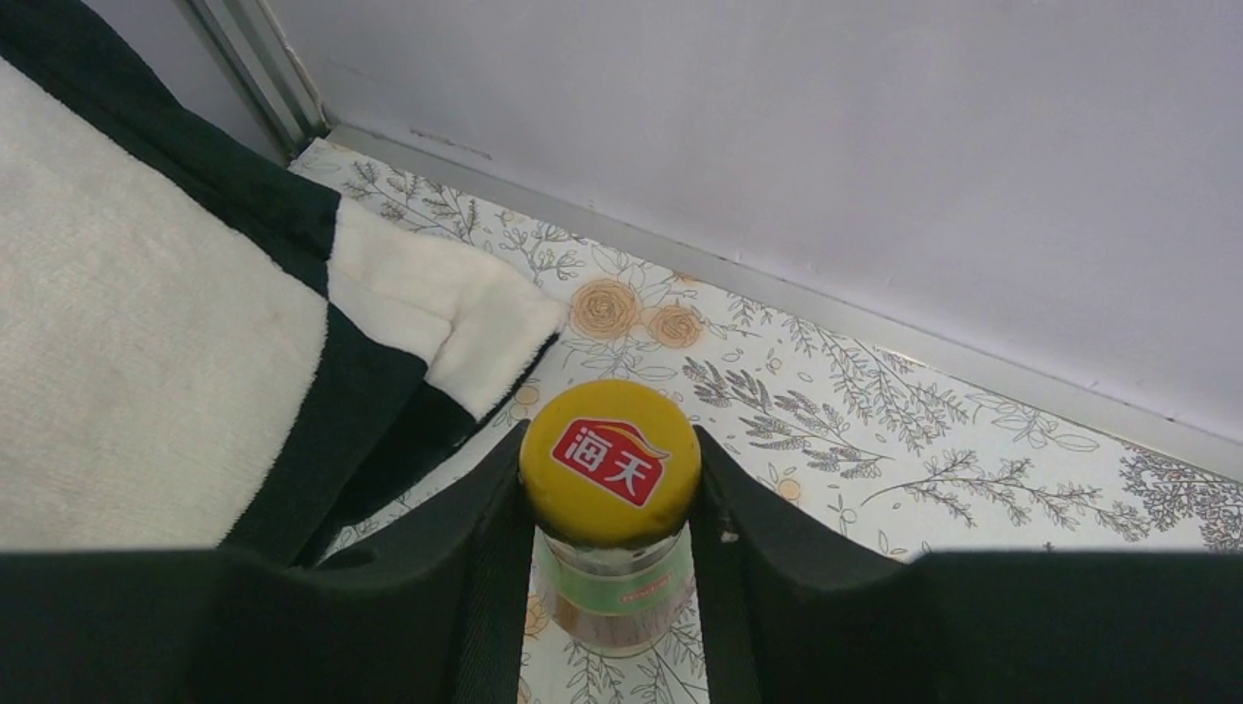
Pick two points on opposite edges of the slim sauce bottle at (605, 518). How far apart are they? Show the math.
True span ≈ 2.7 cm
Edges: (540, 527), (688, 507)
Span in pixels = sqrt((688 - 540)^2 + (527 - 507)^2) = 149 px
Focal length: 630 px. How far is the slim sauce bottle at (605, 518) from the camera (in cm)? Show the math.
Distance from the camera = focal length * true span / span in pixels = 630 * 2.7 / 149 = 11.4 cm
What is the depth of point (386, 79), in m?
0.386
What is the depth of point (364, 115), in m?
0.430
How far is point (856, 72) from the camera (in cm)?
24.2
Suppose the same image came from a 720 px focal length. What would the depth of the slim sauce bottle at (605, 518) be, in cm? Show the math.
Distance from the camera = focal length * true span / span in pixels = 720 * 2.7 / 149 = 13.0 cm
